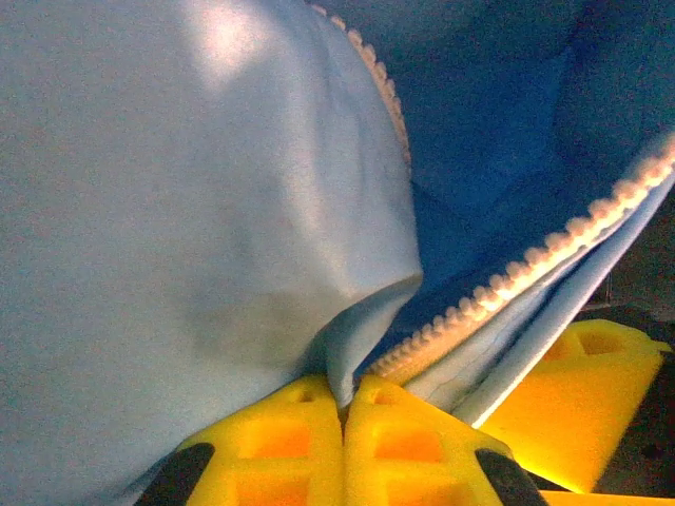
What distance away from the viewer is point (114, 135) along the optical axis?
0.194 feet

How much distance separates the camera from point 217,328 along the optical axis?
0.226 ft

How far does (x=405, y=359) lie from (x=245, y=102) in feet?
0.184

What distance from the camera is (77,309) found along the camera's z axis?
61 millimetres

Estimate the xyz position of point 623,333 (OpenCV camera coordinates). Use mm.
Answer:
(82, 23, 116)

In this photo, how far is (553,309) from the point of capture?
0.079 meters

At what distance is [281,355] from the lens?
0.077 m

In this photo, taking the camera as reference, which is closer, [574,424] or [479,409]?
[479,409]

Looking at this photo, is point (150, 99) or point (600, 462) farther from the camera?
point (600, 462)

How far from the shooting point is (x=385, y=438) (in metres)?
0.071

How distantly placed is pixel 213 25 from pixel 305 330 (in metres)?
0.053

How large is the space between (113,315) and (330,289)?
35 millimetres

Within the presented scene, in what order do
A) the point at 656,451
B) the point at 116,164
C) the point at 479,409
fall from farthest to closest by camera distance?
the point at 656,451 → the point at 479,409 → the point at 116,164

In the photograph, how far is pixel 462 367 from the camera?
8.4cm

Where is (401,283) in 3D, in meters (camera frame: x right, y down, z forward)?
(0.013, 0.006, 0.085)

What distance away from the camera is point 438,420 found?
71 millimetres

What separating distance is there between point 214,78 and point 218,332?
0.040 m
